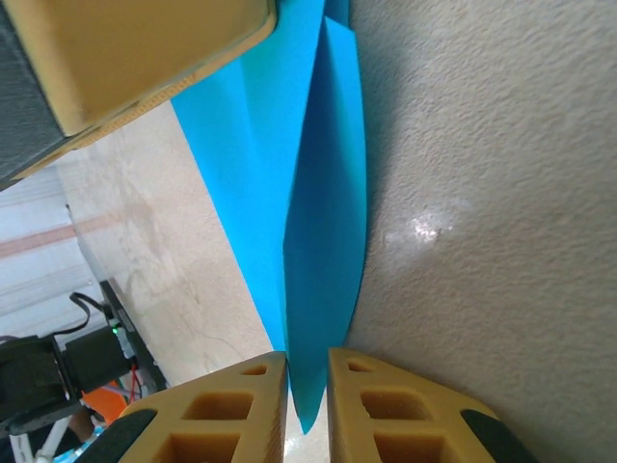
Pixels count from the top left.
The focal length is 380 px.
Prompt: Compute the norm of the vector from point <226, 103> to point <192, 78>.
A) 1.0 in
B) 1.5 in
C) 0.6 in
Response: B

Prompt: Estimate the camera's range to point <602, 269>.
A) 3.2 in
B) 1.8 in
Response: B

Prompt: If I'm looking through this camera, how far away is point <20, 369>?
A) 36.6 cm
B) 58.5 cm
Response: A

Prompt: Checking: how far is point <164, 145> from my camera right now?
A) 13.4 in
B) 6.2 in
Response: B

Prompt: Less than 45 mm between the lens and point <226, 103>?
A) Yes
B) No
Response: B

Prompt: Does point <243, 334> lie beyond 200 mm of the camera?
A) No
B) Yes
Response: A

